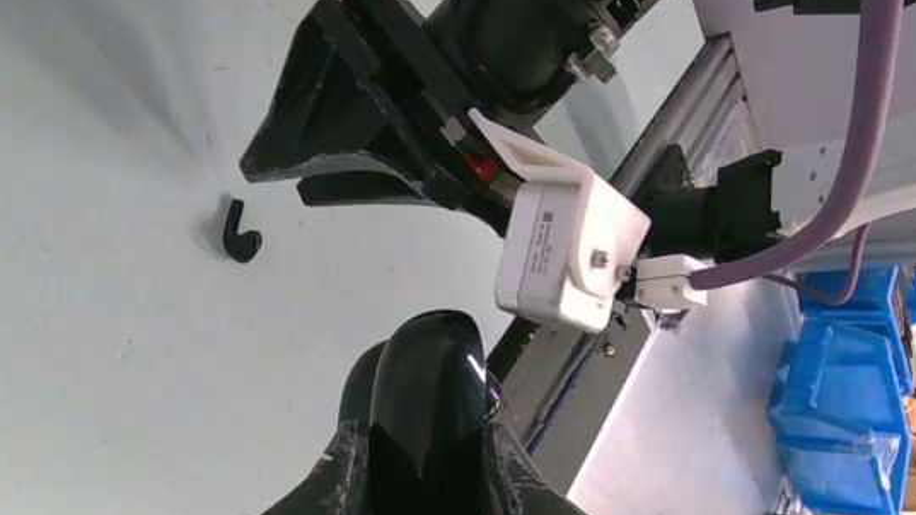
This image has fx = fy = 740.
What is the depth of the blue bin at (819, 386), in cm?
94.3
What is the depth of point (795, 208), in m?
0.525
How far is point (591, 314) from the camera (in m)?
0.235
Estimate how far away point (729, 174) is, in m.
0.590
